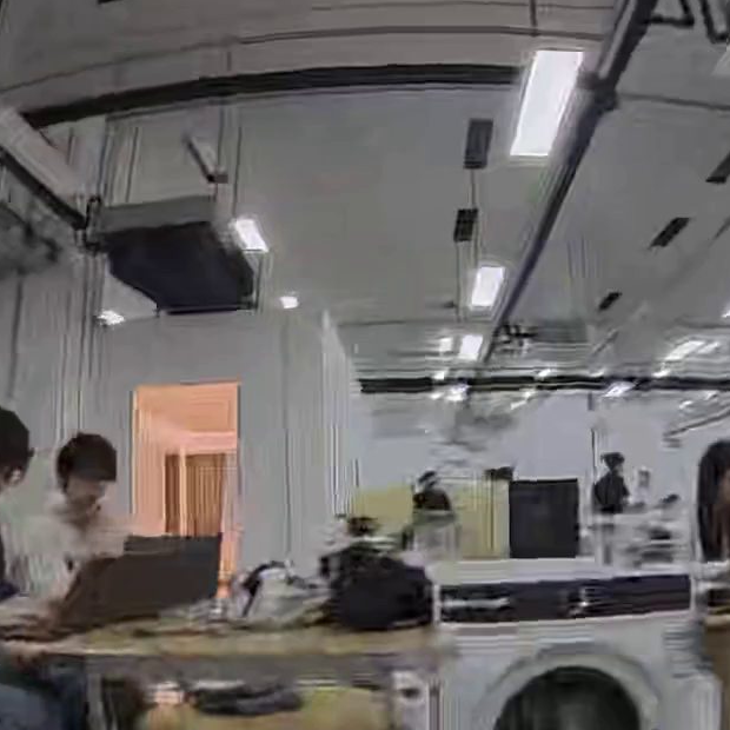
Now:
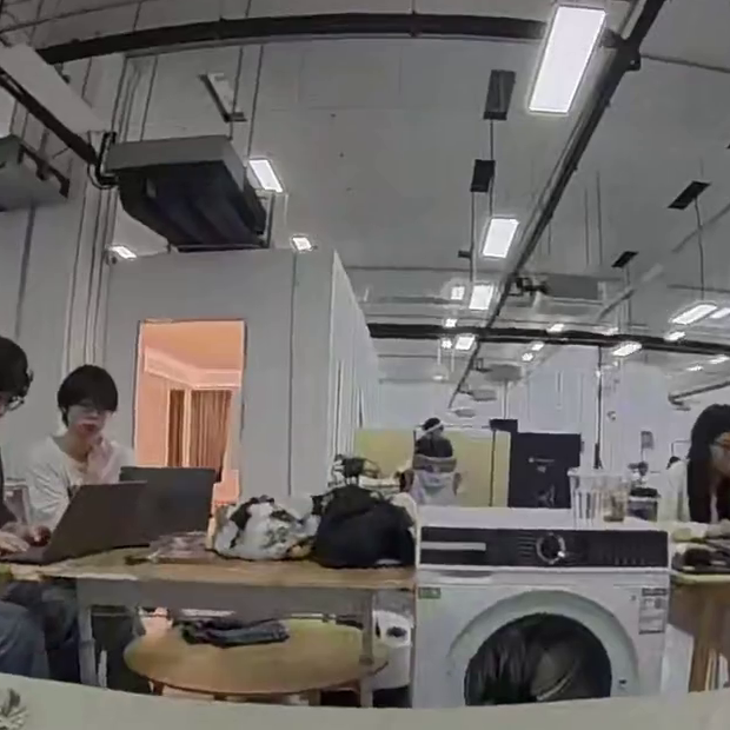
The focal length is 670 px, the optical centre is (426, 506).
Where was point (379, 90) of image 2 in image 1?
[360, 145]
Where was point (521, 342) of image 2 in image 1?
[511, 389]
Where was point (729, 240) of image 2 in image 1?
[713, 274]
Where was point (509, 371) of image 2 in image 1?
[500, 419]
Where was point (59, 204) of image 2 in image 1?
[47, 270]
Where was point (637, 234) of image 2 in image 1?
[621, 274]
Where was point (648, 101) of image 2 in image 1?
[626, 140]
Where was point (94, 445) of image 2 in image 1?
[93, 514]
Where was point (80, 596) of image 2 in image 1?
[90, 672]
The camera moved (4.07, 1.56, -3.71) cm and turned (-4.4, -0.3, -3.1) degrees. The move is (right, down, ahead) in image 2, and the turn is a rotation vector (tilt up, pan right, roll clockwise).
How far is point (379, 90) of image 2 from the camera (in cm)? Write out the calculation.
Same point in image 1: (360, 145)
Lens distortion: too large to triangulate
Depth ≈ 647.4 cm
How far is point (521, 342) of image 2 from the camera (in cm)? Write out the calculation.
Same point in image 1: (511, 389)
Lens distortion: small
Without the rotation = (511, 389) rotated by (4.4, 0.3, 3.1) degrees = (524, 340)
Disparity in x = 524 - 521 = 3 px, too small to triangulate
Depth ≈ 847.8 cm
